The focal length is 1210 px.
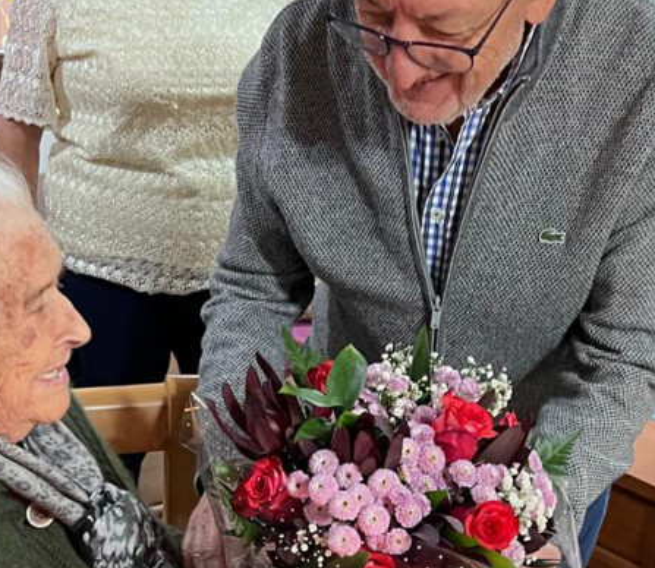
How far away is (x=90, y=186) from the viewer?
89.3 inches

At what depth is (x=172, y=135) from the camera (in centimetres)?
227

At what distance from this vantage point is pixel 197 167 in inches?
90.1

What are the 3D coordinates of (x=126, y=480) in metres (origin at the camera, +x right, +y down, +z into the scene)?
(-0.26, 0.25, 1.52)

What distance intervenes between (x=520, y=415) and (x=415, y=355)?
1.34 ft

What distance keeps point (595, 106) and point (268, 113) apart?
406 mm

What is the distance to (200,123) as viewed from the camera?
229 cm

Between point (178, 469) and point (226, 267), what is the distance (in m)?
0.31

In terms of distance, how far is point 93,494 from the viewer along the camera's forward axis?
135cm

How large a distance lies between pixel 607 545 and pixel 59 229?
1491 millimetres

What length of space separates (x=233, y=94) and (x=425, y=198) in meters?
0.90

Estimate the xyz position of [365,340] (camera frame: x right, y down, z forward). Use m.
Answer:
(0.05, 0.07, 1.58)

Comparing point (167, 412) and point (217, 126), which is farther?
point (217, 126)

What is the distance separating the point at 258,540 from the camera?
3.58 ft

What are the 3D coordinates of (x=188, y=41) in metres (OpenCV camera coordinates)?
(-0.26, -0.45, 2.27)

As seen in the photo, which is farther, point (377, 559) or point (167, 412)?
point (167, 412)

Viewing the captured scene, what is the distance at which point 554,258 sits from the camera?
4.77 ft

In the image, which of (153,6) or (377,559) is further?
(153,6)

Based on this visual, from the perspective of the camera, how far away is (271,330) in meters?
1.60

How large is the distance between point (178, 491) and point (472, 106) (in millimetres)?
736

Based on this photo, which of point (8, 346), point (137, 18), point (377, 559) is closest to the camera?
point (377, 559)

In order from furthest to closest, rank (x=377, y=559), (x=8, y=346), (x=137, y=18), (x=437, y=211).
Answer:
(x=137, y=18)
(x=437, y=211)
(x=8, y=346)
(x=377, y=559)

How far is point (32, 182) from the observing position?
2432 millimetres
